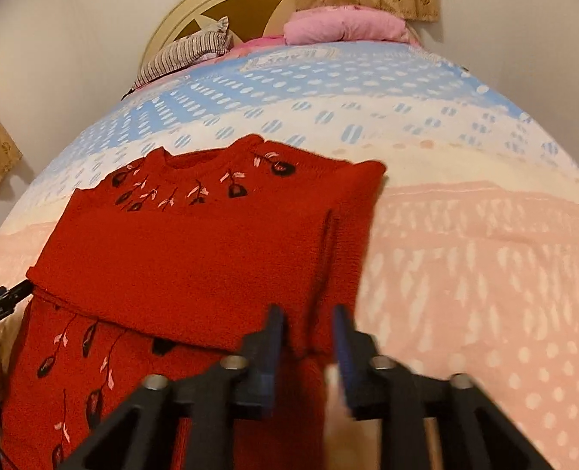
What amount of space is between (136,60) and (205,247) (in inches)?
82.92

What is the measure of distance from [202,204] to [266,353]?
0.603ft

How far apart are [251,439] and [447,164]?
0.267 metres

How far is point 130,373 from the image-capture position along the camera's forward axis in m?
0.125

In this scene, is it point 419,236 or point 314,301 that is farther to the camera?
point 419,236

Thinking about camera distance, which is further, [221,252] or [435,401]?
[221,252]

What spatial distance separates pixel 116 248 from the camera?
201 mm

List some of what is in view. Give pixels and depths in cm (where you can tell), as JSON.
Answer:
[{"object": "pink pillow", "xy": [341, 28], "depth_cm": 82.7}, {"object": "cream headboard", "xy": [199, 8]}, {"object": "red sweater", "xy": [199, 249], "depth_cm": 18.2}]

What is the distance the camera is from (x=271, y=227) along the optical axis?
0.600ft

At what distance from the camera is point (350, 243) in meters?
0.163

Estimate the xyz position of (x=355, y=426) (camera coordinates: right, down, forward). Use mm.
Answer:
(29, 89, 97)

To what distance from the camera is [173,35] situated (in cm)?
125.9

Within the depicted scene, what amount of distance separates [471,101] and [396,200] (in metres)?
0.323

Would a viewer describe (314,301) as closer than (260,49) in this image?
Yes

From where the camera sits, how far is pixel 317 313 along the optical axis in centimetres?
13.7

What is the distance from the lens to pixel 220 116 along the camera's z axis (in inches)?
15.60

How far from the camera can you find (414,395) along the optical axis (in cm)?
5.7

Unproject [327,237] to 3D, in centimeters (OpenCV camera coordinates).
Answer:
(2.3, 0.1, 16.1)
